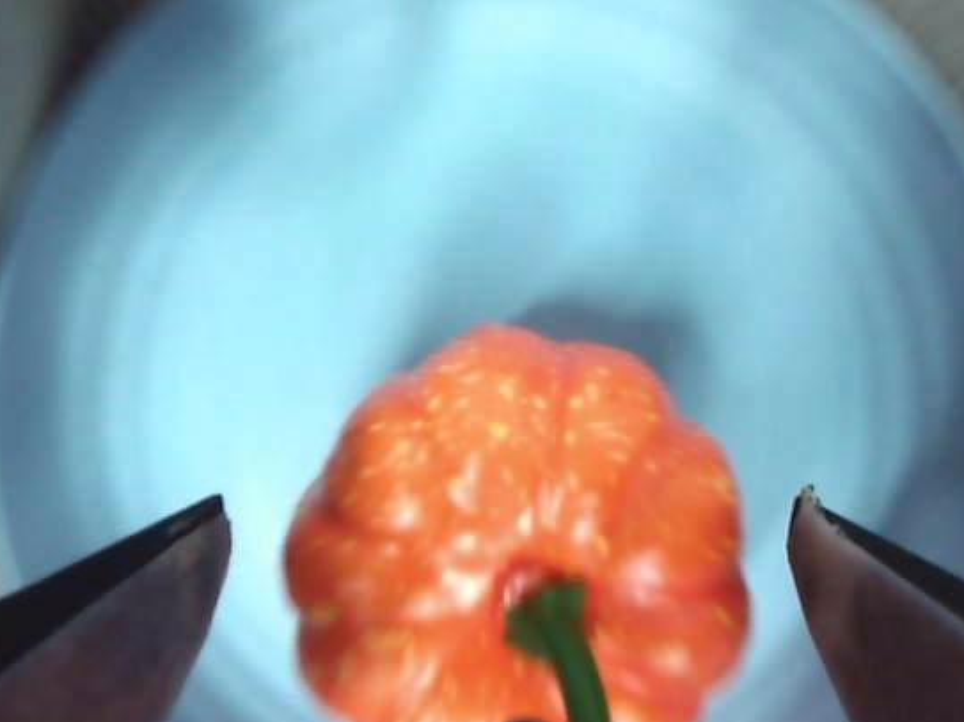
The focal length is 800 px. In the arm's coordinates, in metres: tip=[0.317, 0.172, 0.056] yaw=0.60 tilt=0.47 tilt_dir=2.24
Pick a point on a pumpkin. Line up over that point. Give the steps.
Pumpkin: pixel (515, 543)
Spot straight below the gripper: (512, 517)
Gap right in the image ~ 0.001 m
Gap up in the image ~ -0.003 m
Image right, in the arm's axes = (cos(yaw), sin(yaw)) = (cos(0.60), sin(0.60)) = (0.825, 0.565)
Image up, in the arm's axes = (-sin(yaw), cos(yaw)) = (-0.565, 0.825)
Move = gap right * image right + gap up * image up = 0.001 * (0.825, 0.565) + (-0.003) * (-0.565, 0.825) = (0.003, -0.002) m
Goal = tip + move = (0.317, 0.172) + (0.003, -0.002) = (0.320, 0.170) m
Length of the move = sqrt(0.003**2 + (-0.002)**2) = 0.004 m
Already lined up (within 0.02 m)? 0.004 < 0.02, so yes
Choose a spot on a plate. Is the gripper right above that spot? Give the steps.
Plate: pixel (466, 169)
Spot straight below the gripper: (512, 517)
Gap right in the image ~ -0.011 m
Gap up in the image ~ 0.072 m
Image right, in the arm's axes = (cos(yaw), sin(yaw)) = (cos(0.60), sin(0.60)) = (0.825, 0.565)
Image up, in the arm's axes = (-sin(yaw), cos(yaw)) = (-0.565, 0.825)
Move = gap right * image right + gap up * image up = -0.011 * (0.825, 0.565) + 0.072 * (-0.565, 0.825) = (-0.050, 0.053) m
Goal = tip + move = (0.317, 0.172) + (-0.050, 0.053) = (0.267, 0.225) m
Length of the move = sqrt((-0.050)**2 + 0.053**2) = 0.073 m
Lined up (within 0.02 m)? 0.073 >= 0.02, so no
